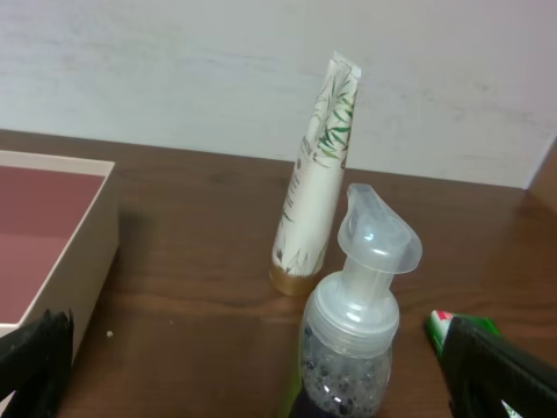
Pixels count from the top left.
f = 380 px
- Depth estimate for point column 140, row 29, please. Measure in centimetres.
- Roughly 50.1 cm.
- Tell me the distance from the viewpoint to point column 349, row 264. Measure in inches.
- 6.4 in, roughly.
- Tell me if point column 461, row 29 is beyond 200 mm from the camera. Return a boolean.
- true
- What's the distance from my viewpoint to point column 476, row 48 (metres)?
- Depth: 0.565 m.
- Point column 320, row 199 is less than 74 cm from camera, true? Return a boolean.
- true
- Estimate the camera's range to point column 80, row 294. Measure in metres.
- 0.254 m, roughly.
